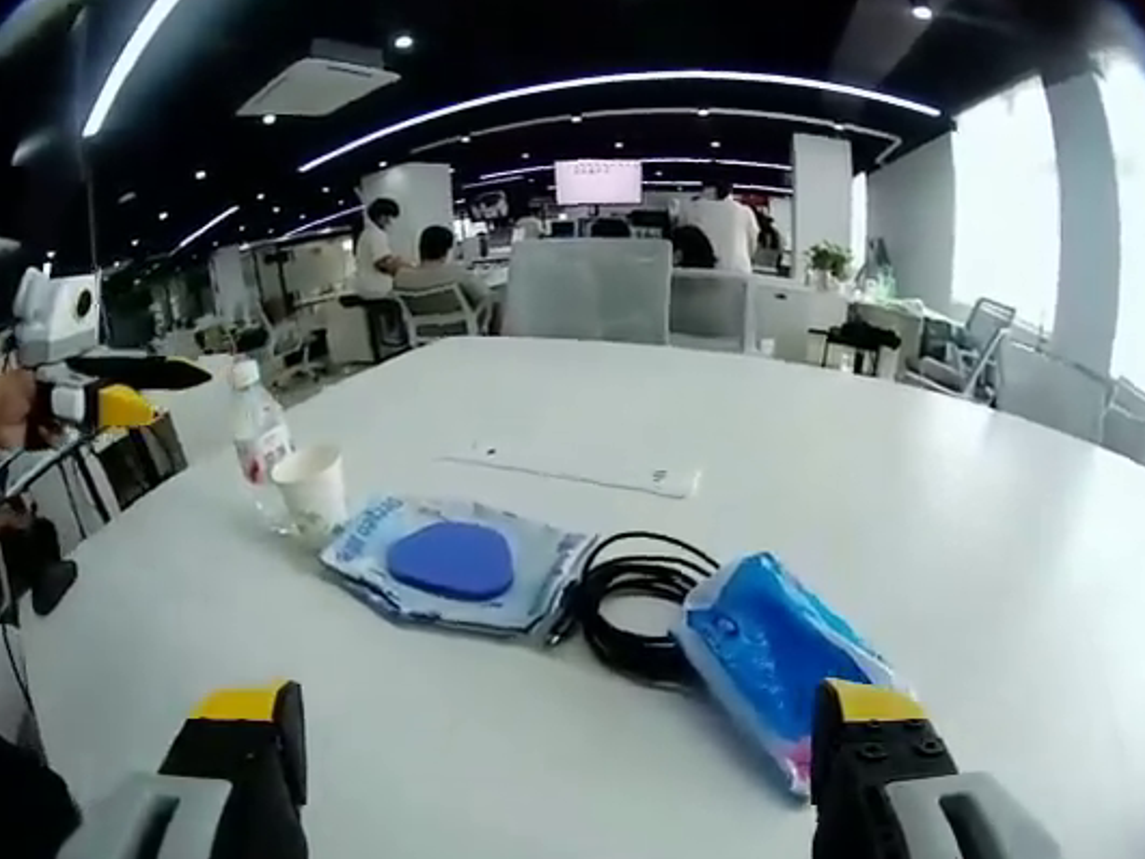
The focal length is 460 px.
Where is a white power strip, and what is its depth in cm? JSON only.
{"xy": [673, 482], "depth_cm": 48.0}
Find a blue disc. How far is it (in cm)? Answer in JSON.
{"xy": [458, 562], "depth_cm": 36.2}
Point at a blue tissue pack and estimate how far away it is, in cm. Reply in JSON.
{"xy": [760, 637], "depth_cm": 22.8}
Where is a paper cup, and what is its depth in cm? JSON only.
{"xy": [309, 482], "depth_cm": 35.3}
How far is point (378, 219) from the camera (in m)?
3.378
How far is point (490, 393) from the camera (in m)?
0.760
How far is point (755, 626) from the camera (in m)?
0.232
